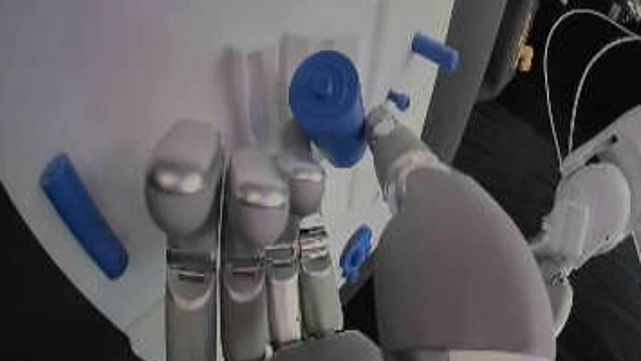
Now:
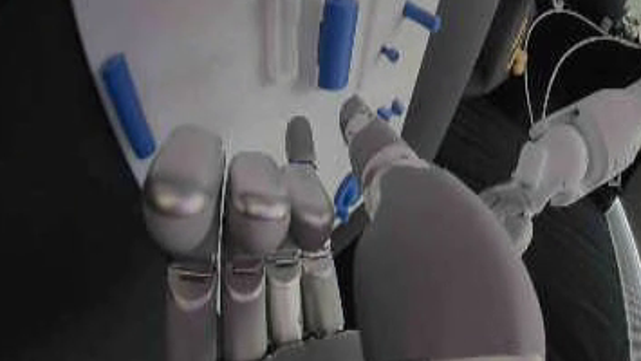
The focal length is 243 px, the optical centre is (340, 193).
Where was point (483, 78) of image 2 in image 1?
[491, 81]
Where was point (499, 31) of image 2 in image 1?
[504, 32]
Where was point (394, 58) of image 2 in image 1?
[404, 106]
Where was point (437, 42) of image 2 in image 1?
[449, 67]
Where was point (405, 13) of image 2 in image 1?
[414, 49]
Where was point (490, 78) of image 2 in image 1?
[498, 80]
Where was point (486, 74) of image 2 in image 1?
[494, 76]
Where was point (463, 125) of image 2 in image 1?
[473, 131]
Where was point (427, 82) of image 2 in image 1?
[439, 111]
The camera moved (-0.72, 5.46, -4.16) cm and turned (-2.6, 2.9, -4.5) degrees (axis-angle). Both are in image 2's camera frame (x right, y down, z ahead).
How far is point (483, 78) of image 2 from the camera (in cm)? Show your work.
Same point in image 1: (491, 81)
Lens distortion: too large to triangulate
Depth ≈ 123.7 cm
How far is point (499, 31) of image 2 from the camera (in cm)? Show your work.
Same point in image 1: (504, 32)
Lens distortion: too large to triangulate
Depth ≈ 107.3 cm
